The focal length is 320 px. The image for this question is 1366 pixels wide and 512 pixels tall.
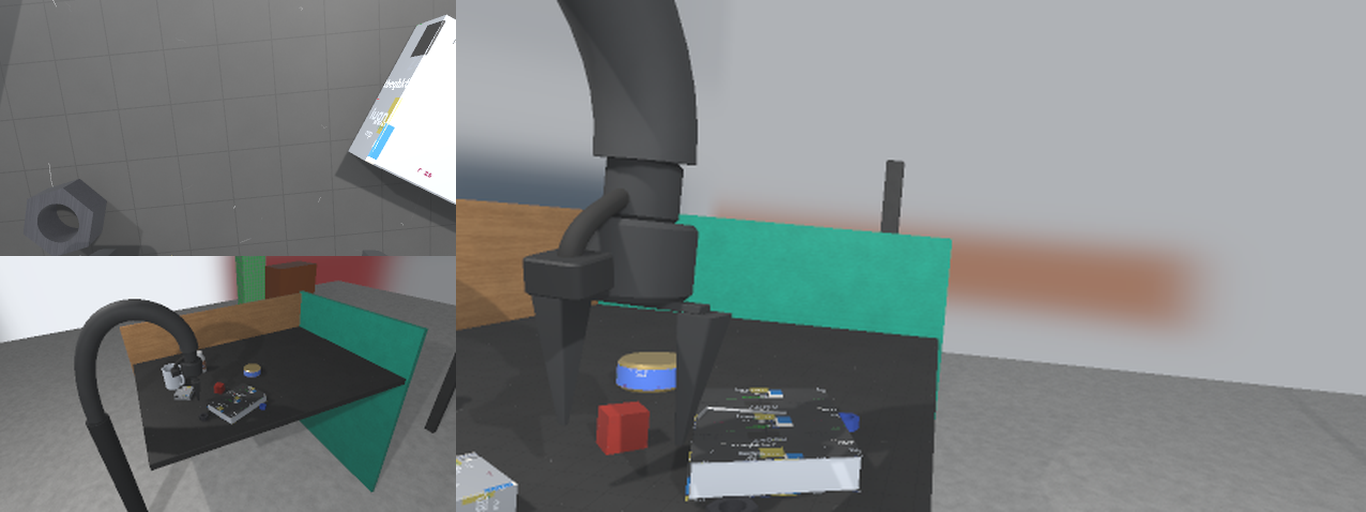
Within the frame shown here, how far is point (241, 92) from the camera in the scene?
167 millimetres

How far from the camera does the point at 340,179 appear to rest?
0.171 m

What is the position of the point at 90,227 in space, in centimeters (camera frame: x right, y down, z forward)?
(-6.8, 5.0, 16.0)

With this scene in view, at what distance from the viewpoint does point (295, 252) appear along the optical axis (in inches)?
6.95

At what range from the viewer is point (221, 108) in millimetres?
168

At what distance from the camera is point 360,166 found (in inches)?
6.67

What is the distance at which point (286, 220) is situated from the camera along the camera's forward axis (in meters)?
0.174

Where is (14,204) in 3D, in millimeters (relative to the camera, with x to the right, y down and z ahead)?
(-115, 42, 178)

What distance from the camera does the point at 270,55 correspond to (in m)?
0.164

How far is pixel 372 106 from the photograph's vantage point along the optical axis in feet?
0.543

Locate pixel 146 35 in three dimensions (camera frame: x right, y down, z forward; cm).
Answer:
(-4.0, -4.5, 16.5)

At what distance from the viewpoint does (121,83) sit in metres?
0.168
